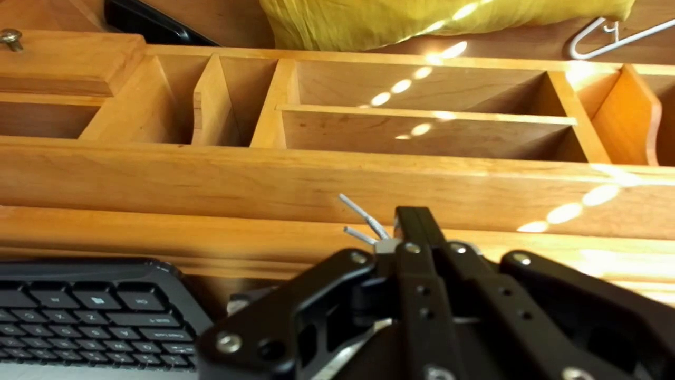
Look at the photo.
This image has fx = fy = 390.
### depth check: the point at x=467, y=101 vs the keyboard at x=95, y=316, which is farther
the point at x=467, y=101

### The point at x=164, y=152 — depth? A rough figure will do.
9 inches

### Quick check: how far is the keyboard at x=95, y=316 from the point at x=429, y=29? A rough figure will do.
16 inches

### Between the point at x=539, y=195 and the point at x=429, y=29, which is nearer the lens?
the point at x=539, y=195

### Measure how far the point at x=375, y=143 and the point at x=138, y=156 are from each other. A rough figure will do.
8 inches

